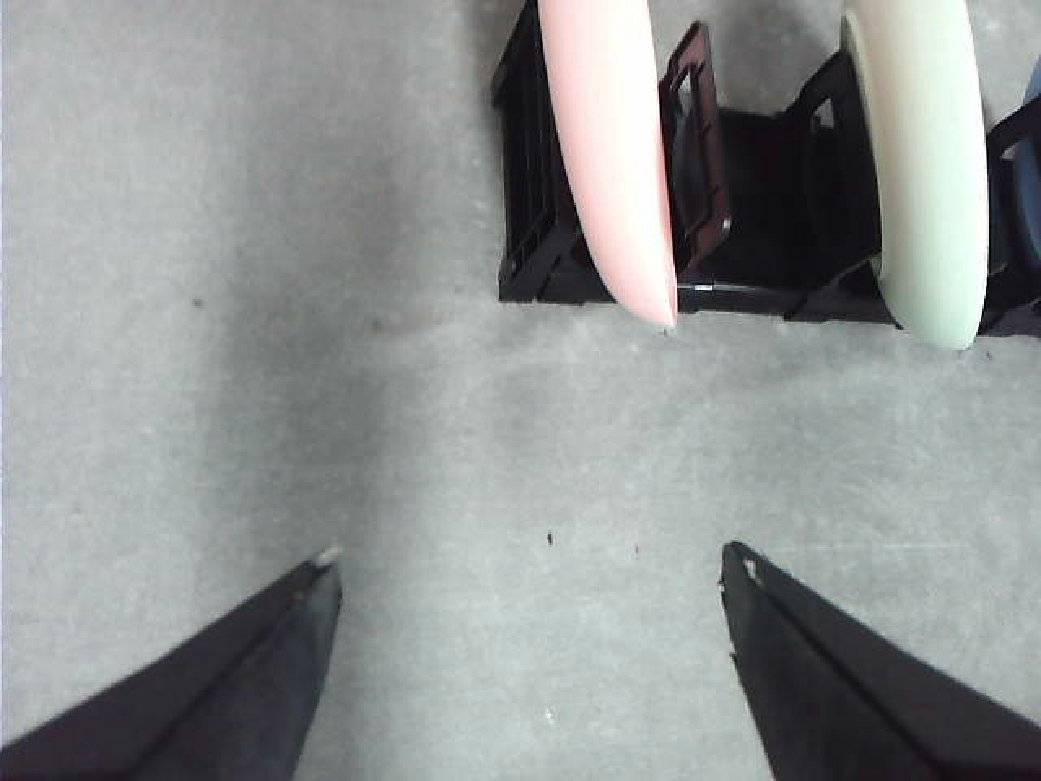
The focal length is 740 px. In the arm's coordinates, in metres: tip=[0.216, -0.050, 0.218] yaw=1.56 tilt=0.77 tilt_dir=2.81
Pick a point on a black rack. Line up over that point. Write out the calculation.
Black rack: at (771, 194)
Spot straight below the gripper: (394, 630)
Error right in the image ≈ 0.188 m
Error up in the image ≈ 0.228 m
Image right, in the arm's axes = (cos(yaw), sin(yaw)) = (cos(1.56), sin(1.56)) = (0.011, 1.000)
Image up, in the arm's axes = (-sin(yaw), cos(yaw)) = (-1.000, 0.011)
Move = error right × image right + error up × image up = 0.188 × (0.011, 1.000) + 0.228 × (-1.000, 0.011) = (-0.226, 0.191) m
Goal = tip + move = (0.216, -0.050) + (-0.226, 0.191) = (-0.010, 0.141) m
Length of the move = √((-0.226)² + 0.191²) = 0.296 m
Lined up already (within 0.02 m)? 0.296 ≥ 0.02, so no
